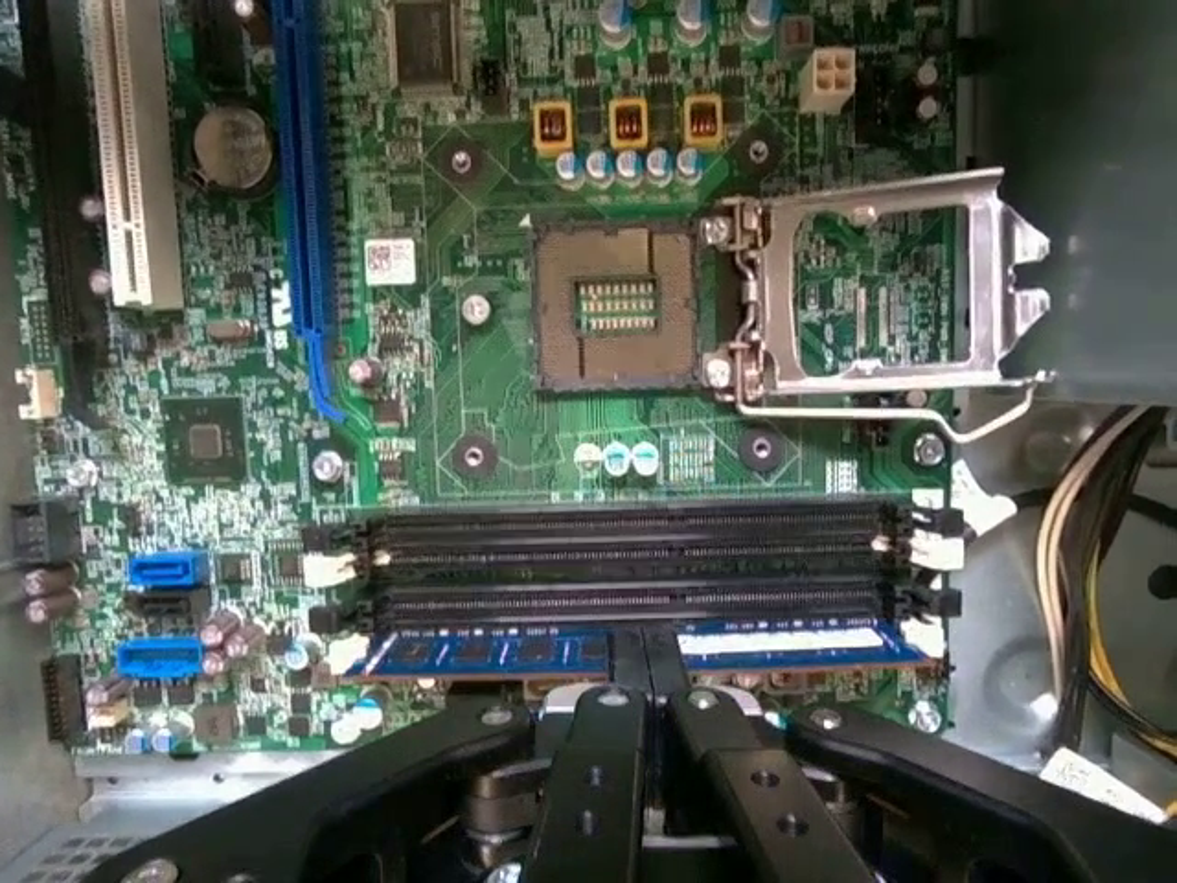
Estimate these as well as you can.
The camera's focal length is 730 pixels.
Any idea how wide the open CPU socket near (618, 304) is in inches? Probably around 1.6 in.
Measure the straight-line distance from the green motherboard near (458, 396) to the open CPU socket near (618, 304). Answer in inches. Somewhere around 1.9 in.
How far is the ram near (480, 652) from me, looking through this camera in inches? I'd say 7.0 in.
